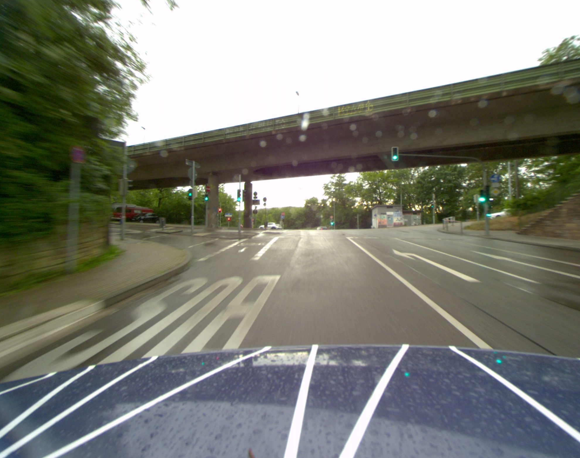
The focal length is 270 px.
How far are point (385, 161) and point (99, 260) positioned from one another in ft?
61.6

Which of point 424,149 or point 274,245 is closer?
point 274,245

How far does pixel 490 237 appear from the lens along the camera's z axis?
1819cm

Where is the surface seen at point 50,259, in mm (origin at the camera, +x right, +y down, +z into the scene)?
(-5126, 636, 6440)

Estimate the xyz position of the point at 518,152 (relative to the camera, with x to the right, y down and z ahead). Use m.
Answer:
(17.99, -5.97, 18.87)

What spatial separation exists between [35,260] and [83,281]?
1.00m

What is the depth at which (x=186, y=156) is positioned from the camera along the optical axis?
2727cm

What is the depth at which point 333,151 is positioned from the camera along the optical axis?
2040 cm

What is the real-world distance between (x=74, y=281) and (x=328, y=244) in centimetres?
1001

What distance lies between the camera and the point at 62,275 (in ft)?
22.2

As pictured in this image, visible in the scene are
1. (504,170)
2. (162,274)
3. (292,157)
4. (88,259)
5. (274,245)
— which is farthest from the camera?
(504,170)

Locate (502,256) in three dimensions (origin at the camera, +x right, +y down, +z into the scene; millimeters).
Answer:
(8642, 1127, 10060)

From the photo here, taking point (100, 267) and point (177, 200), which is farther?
point (177, 200)

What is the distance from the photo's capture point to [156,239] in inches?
668

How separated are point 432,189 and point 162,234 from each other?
48912 millimetres

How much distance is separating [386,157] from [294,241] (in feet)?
33.1

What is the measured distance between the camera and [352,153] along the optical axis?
1965 cm

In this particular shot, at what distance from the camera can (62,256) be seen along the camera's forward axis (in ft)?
22.2

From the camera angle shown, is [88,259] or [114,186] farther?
[114,186]

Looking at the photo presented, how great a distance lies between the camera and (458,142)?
52.7 feet

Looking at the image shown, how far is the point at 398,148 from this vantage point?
17954mm

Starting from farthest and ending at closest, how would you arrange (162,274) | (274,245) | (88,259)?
(274,245) > (88,259) > (162,274)

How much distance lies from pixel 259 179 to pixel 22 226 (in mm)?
25298
